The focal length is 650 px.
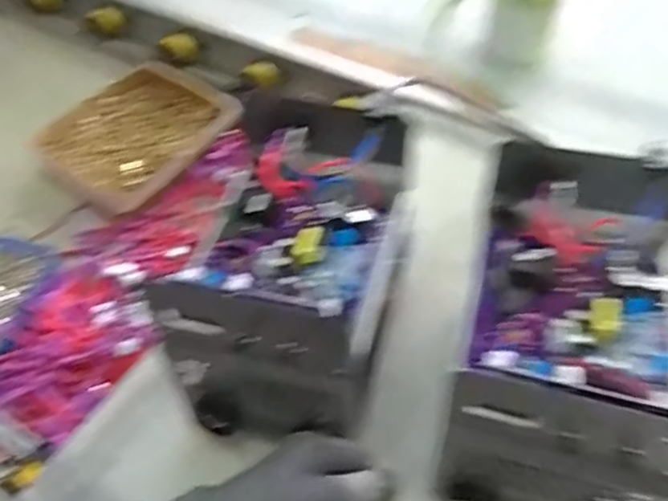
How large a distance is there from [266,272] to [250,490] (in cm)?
15.6

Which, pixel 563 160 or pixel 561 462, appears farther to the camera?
pixel 563 160

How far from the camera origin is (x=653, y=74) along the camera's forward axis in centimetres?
84.7

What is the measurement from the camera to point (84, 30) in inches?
39.98

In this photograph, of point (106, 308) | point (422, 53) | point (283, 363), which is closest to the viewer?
point (283, 363)

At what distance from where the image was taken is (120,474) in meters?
0.541

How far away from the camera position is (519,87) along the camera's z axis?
0.821 meters

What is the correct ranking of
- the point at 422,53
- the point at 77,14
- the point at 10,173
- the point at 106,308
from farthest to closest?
the point at 77,14 > the point at 10,173 > the point at 422,53 > the point at 106,308

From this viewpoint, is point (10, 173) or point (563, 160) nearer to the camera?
point (563, 160)

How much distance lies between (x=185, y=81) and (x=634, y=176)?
0.638 m

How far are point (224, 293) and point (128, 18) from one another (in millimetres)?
743

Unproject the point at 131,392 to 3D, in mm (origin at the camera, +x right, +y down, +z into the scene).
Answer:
(-185, 129, 590)

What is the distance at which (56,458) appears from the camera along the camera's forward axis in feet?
1.813

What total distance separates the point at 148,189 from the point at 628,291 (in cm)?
57.0

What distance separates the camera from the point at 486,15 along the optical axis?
769mm

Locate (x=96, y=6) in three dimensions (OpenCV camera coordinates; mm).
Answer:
(-372, -383, 1011)

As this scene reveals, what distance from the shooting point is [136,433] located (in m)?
0.567

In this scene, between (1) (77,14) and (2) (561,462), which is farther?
(1) (77,14)

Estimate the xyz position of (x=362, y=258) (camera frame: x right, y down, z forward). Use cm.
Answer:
(2.2, 0.6, 49.5)

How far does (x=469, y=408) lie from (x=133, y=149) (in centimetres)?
61.6

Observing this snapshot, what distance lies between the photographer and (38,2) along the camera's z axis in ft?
3.453

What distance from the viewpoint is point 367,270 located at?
491 mm

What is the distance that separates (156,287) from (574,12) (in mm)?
716
